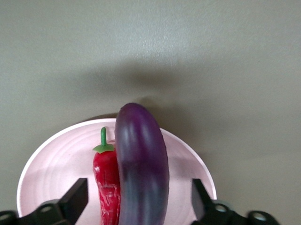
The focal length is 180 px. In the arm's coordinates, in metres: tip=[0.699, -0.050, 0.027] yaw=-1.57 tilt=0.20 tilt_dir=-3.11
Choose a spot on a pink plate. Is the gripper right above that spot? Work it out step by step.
Pink plate: pixel (56, 164)
Going straight down, the gripper lands at: (140, 183)
Error right in the picture ≈ -0.085 m
Error up in the picture ≈ 0.008 m
Picture right, in the arm's axes = (cos(yaw), sin(yaw)) = (cos(-1.57), sin(-1.57)) = (0.001, -1.000)
Picture up, in the arm's axes = (-sin(yaw), cos(yaw)) = (1.000, 0.001)
Move = error right × picture right + error up × picture up = -0.085 × (0.001, -1.000) + 0.008 × (1.000, 0.001) = (0.008, 0.085) m
Goal = tip + move = (0.699, -0.050) + (0.008, 0.085) = (0.707, 0.035) m
Length of the move = √(0.008² + 0.085²) = 0.085 m
Lined up (within 0.02 m)? 0.085 ≥ 0.02, so no
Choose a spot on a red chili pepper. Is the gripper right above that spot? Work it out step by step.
Red chili pepper: pixel (107, 183)
Going straight down, the gripper lands at: (140, 183)
Error right in the picture ≈ -0.028 m
Error up in the picture ≈ 0.006 m
Picture right, in the arm's axes = (cos(yaw), sin(yaw)) = (cos(-1.57), sin(-1.57)) = (0.001, -1.000)
Picture up, in the arm's axes = (-sin(yaw), cos(yaw)) = (1.000, 0.001)
Move = error right × picture right + error up × picture up = -0.028 × (0.001, -1.000) + 0.006 × (1.000, 0.001) = (0.006, 0.028) m
Goal = tip + move = (0.699, -0.050) + (0.006, 0.028) = (0.705, -0.022) m
Length of the move = √(0.006² + 0.028²) = 0.029 m
Lined up (within 0.02 m)? 0.029 ≥ 0.02, so no
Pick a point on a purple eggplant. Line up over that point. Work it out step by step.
Purple eggplant: pixel (141, 164)
Going straight down, the gripper lands at: (140, 183)
Error right in the picture ≈ 0.004 m
Error up in the picture ≈ 0.042 m
Picture right, in the arm's axes = (cos(yaw), sin(yaw)) = (cos(-1.57), sin(-1.57)) = (0.001, -1.000)
Picture up, in the arm's axes = (-sin(yaw), cos(yaw)) = (1.000, 0.001)
Move = error right × picture right + error up × picture up = 0.004 × (0.001, -1.000) + 0.042 × (1.000, 0.001) = (0.042, -0.004) m
Goal = tip + move = (0.699, -0.050) + (0.042, -0.004) = (0.741, -0.054) m
Length of the move = √(0.042² + (-0.004)²) = 0.042 m
Already lined up (within 0.02 m)? 0.042 ≥ 0.02, so no
